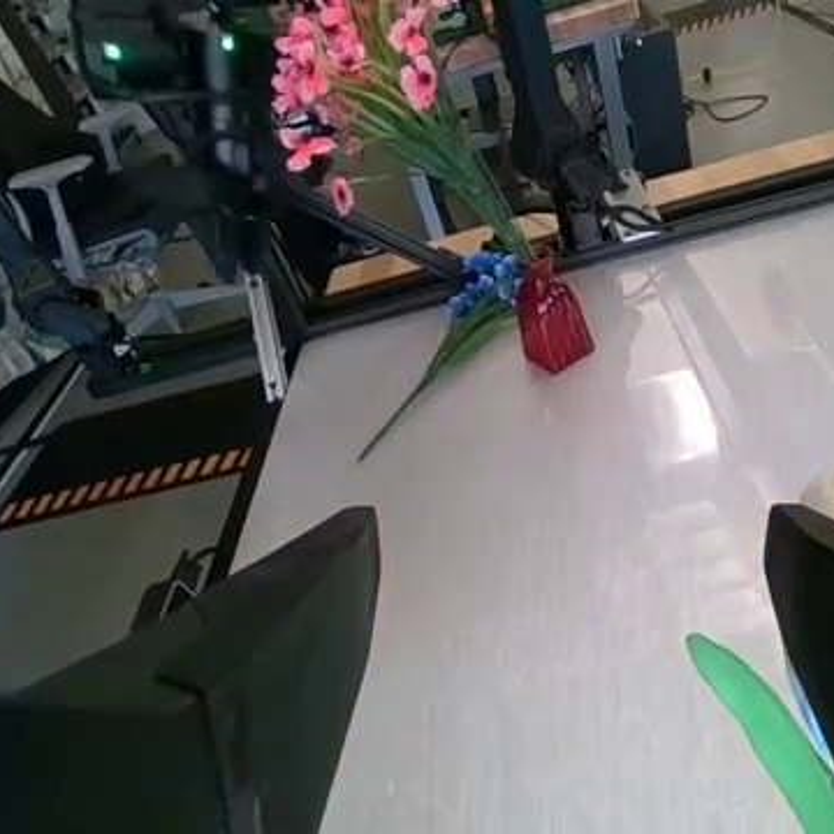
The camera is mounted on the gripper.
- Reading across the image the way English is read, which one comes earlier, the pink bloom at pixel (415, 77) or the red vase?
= the pink bloom
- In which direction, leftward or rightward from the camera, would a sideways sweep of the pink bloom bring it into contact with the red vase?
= rightward
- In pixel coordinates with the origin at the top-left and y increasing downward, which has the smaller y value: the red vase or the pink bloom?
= the pink bloom
